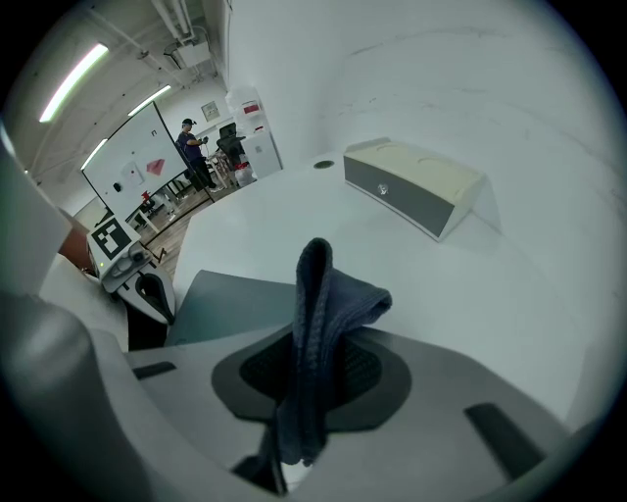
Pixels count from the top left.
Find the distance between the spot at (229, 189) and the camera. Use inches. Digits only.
96.0
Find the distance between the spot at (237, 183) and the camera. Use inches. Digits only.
94.1
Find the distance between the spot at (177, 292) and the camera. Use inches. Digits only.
8.8
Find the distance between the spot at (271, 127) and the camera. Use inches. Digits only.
41.5
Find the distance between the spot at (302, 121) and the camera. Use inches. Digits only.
22.7
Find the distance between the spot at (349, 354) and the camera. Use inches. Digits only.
2.8
